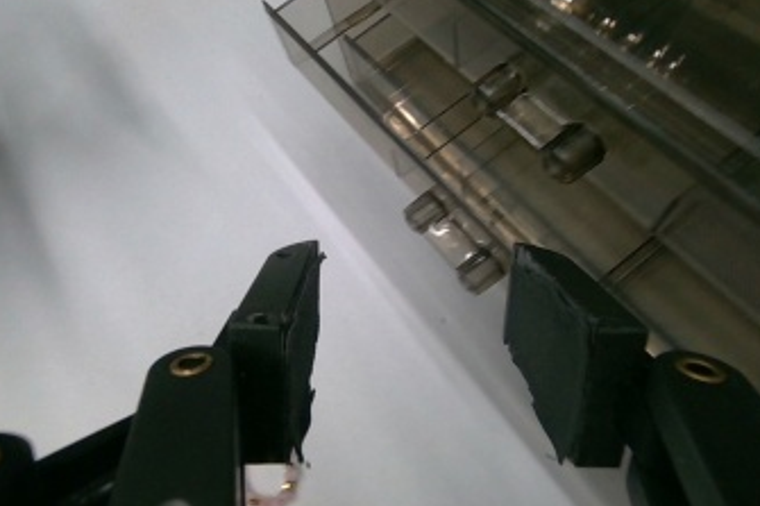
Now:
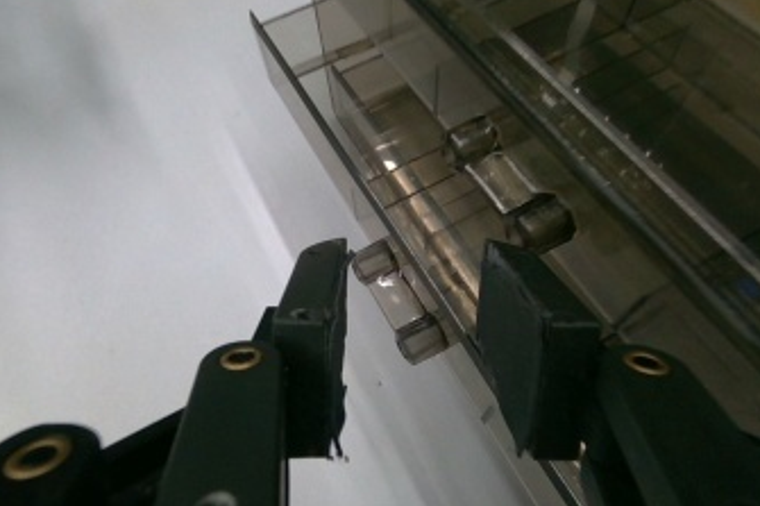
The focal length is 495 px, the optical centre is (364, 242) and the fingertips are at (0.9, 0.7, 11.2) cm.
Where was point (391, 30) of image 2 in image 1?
out of view
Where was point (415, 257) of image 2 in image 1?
[462, 201]
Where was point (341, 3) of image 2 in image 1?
out of view
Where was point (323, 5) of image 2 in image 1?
out of view
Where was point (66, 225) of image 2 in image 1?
[131, 231]
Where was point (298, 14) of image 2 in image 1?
out of view
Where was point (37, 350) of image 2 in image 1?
[136, 344]
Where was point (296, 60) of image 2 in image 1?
[311, 36]
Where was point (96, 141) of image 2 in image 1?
[137, 149]
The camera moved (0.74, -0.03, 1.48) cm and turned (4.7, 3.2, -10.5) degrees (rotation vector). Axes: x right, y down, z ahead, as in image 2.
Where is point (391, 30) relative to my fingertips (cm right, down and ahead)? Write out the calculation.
In image 1: out of view, so can't triangulate
Depth ≈ 11.8 cm
Right of the camera = (x - centre x) × depth / focal length = (391 - 364) × 11.8 / 495 = 0.6 cm
Down from the camera = (y - centre y) × depth / focal length = (30 - 242) × 11.8 / 495 = -5.1 cm
From the fingertips = (right, down, depth) - fingertips = (0.6, -5.1, 11.8) - (0.9, 0.7, 11.2) = (-0.3, -5.8, 0.6) cm
Between the fingers? no
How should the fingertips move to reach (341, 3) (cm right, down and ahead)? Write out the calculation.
In image 1: out of view, so can't triangulate
Depth ≈ 16.1 cm
Right of the camera = (x - centre x) × depth / focal length = (341 - 364) × 16.1 / 495 = -0.7 cm
Down from the camera = (y - centre y) × depth / focal length = (3 - 242) × 16.1 / 495 = -7.8 cm
From the fingertips = (right, down, depth) - fingertips = (-0.7, -7.8, 16.1) - (0.9, 0.7, 11.2) = (-1.6, -8.5, 4.9) cm
Between the fingers? no
